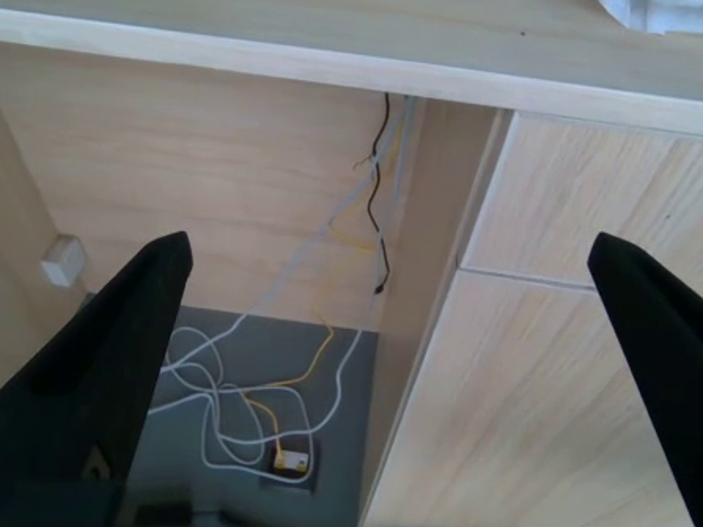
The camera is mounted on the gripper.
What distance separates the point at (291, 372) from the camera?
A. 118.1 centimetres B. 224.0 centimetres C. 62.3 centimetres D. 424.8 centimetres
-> A
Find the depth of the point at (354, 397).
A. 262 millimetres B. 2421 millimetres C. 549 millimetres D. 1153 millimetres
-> D
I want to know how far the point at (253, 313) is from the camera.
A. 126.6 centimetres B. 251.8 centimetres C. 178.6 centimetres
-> A
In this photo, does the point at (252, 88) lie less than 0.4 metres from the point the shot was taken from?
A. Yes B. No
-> B
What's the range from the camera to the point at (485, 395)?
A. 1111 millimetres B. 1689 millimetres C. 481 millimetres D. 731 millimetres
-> C
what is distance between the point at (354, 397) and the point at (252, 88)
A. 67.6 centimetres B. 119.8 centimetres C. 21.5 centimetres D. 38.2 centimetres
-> A
